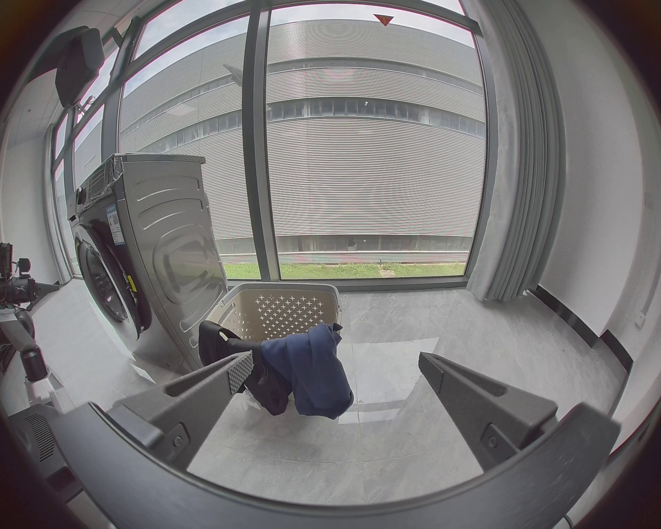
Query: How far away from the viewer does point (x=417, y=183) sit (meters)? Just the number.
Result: 0.985
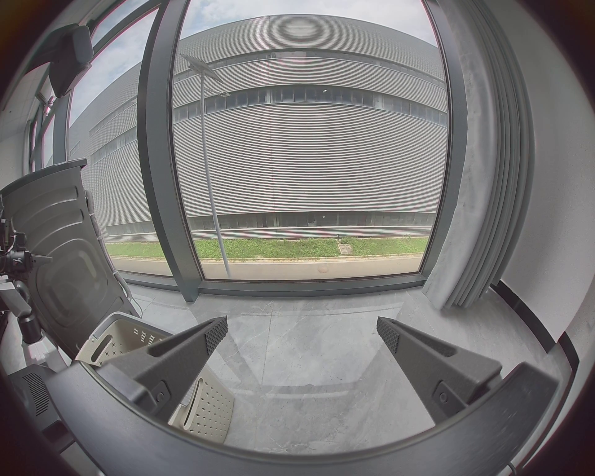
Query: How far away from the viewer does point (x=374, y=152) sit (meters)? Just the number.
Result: 0.650
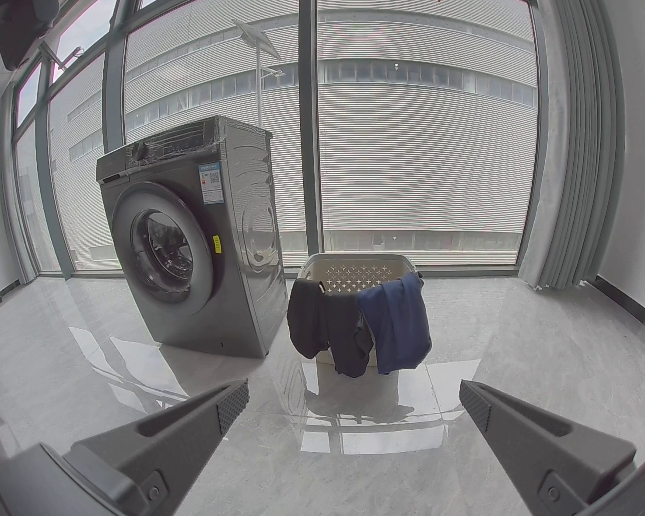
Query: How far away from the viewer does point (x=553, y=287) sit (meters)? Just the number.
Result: 1.079
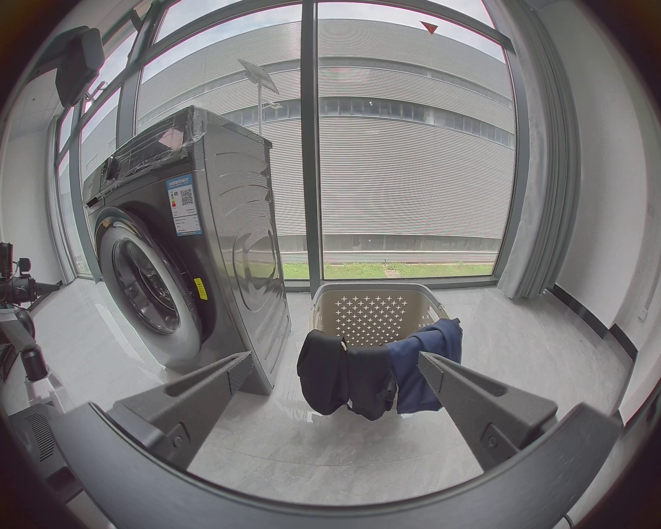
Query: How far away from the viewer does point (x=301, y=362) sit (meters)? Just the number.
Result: 0.404
